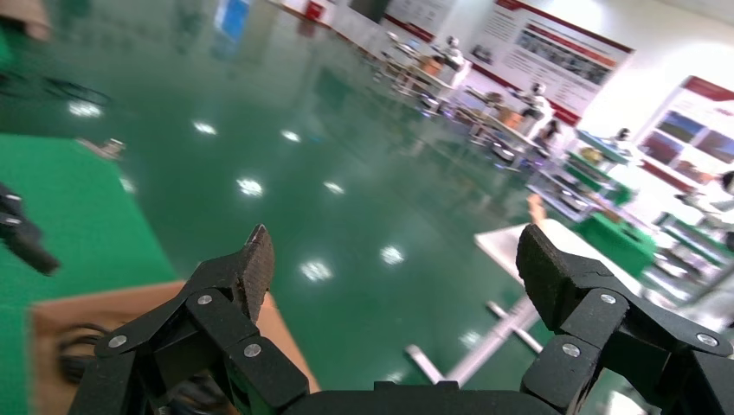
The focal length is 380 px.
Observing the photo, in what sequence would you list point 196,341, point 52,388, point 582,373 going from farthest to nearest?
point 52,388
point 196,341
point 582,373

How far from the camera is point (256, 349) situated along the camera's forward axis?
0.081 m

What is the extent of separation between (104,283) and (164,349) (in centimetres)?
61.1

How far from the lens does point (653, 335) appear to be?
9.2cm

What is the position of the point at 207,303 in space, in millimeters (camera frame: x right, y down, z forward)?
(-42, 24, 97)

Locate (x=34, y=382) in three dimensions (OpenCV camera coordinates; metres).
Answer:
(-0.379, 0.193, 0.423)

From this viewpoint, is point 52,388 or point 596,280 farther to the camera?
point 52,388

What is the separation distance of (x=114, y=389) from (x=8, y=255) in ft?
2.169

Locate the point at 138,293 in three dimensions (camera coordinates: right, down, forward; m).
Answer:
(-0.325, 0.115, 0.527)

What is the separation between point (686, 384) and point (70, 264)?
725 millimetres

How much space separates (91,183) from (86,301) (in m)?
0.350

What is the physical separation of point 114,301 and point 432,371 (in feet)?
5.033

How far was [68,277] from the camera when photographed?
0.557 meters

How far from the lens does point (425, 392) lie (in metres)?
0.067

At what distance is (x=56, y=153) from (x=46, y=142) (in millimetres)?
39

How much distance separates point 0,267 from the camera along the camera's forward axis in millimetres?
520

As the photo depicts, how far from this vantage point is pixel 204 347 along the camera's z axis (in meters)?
0.097

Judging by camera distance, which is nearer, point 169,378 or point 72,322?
point 169,378

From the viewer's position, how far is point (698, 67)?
4673 millimetres

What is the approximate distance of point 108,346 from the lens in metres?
0.084

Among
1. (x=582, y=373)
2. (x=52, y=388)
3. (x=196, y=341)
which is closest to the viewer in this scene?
(x=582, y=373)

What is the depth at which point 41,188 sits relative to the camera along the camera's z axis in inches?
26.21
